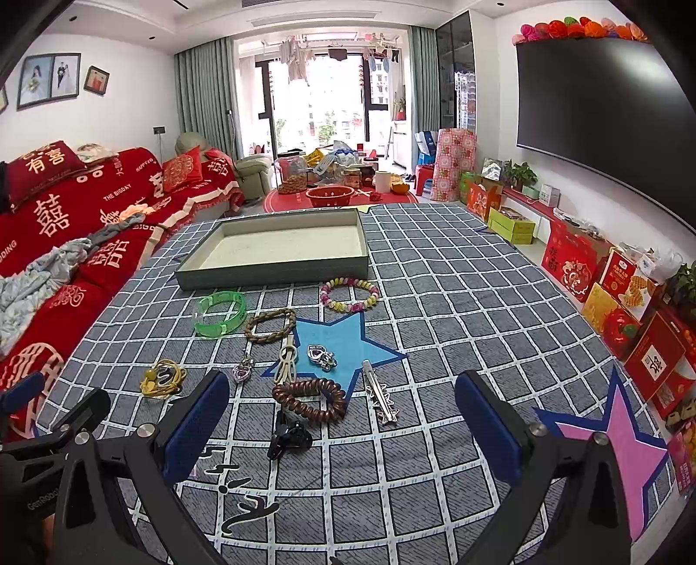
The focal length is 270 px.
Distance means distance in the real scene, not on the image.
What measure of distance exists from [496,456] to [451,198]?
287.3cm

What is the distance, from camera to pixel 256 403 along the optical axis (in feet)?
0.706

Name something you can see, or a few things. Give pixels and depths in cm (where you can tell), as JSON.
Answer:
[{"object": "shallow grey-green tray", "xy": [279, 268], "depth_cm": 34.9}, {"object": "brown spiral hair tie", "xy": [310, 400]}]

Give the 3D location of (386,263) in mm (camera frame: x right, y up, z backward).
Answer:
(70, 51, -402)

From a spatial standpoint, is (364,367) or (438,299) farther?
(438,299)

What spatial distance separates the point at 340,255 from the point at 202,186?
186.7 cm

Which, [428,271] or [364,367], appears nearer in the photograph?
[364,367]

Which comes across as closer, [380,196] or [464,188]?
[380,196]

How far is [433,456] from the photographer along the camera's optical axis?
6.59 inches

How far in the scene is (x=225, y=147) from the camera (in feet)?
9.345

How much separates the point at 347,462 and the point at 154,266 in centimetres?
51.8

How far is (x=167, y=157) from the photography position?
92.02 inches

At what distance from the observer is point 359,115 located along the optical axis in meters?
3.971

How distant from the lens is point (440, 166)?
2337 mm

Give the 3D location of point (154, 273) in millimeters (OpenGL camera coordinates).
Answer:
(-367, 47, -433)

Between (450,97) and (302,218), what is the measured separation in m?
3.228

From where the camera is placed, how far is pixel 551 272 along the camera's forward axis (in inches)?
51.77

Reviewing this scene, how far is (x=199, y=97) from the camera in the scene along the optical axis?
7.773 ft
